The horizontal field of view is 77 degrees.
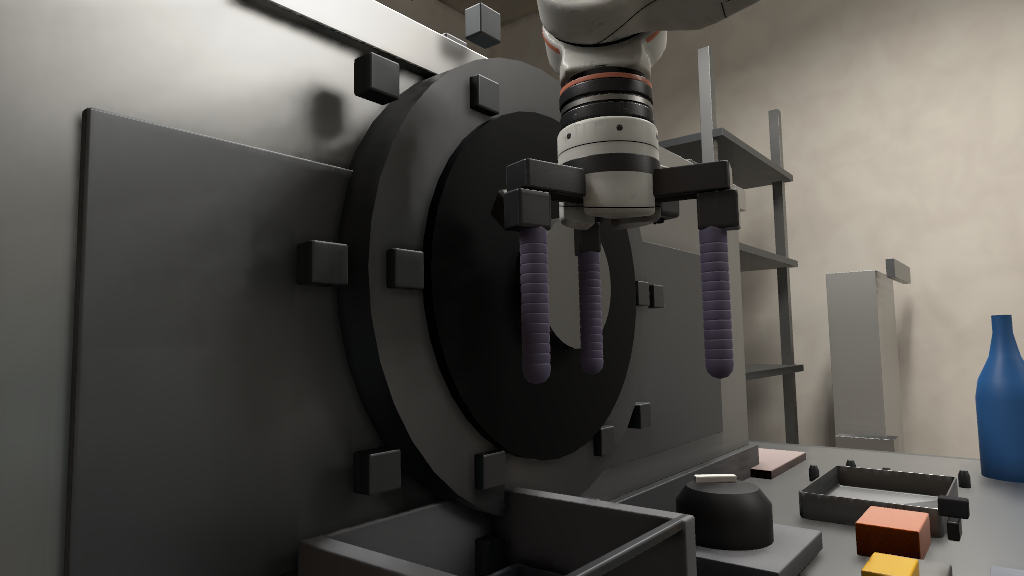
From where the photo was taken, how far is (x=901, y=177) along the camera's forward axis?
410.7 cm

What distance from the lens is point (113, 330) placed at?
348 mm

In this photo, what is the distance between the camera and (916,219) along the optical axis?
159.17 inches

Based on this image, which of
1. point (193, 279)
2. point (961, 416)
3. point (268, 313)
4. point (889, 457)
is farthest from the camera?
point (961, 416)

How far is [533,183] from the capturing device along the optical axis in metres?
0.38

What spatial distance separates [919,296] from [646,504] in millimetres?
4002

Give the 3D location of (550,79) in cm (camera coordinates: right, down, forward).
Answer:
(3.8, -20.6, 63.4)

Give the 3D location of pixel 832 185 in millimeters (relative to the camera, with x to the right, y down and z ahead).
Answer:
(2182, -698, 4360)

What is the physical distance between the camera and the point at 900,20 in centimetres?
416.0

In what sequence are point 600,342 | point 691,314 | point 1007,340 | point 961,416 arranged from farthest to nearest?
point 961,416 > point 1007,340 > point 691,314 > point 600,342

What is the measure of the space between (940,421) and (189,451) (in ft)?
14.98

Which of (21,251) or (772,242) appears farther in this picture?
(772,242)

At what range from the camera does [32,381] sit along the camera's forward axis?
0.33 metres

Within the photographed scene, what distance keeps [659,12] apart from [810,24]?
4867mm

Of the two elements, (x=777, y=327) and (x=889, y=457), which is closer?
(x=889, y=457)

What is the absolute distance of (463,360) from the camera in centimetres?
49.4

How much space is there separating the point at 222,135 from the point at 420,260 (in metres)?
0.15

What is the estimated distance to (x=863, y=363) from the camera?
3519 mm

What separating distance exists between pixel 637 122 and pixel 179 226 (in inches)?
11.30

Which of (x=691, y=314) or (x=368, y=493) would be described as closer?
(x=368, y=493)

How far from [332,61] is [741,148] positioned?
3217 millimetres

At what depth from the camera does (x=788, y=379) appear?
3.97m

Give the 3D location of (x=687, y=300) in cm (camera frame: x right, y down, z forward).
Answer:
(26.0, 1.9, 94.7)
